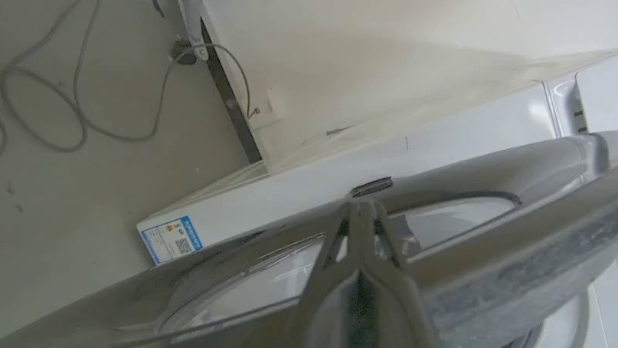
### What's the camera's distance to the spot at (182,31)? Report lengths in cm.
Estimated at 112.3 cm.

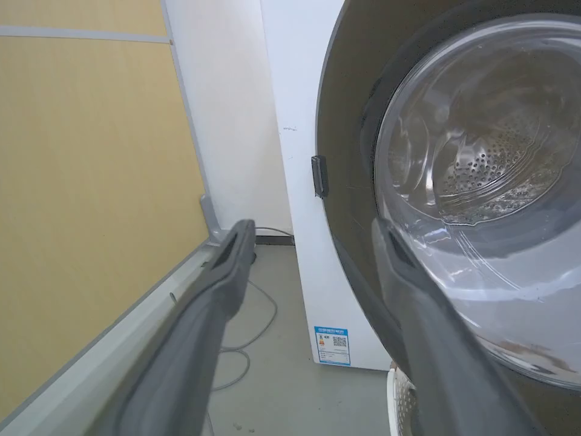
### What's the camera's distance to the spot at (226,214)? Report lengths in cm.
Estimated at 123.4 cm.

